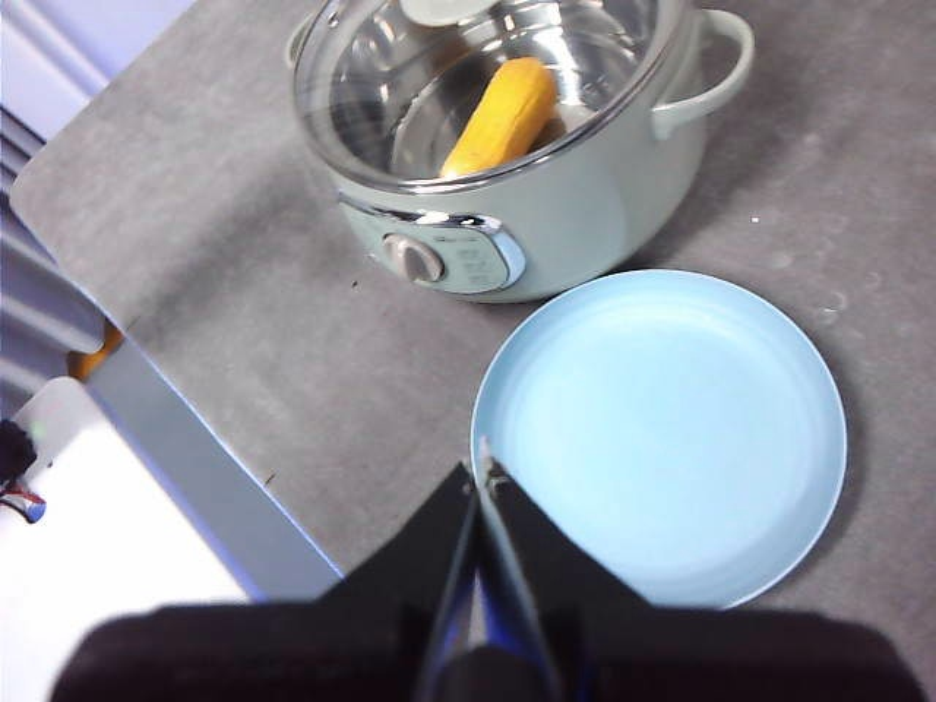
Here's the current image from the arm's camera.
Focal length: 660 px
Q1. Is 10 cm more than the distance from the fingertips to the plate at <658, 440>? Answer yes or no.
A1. no

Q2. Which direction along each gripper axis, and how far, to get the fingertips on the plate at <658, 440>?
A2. 10.3 cm right, 11.4 cm down, 21.8 cm forward

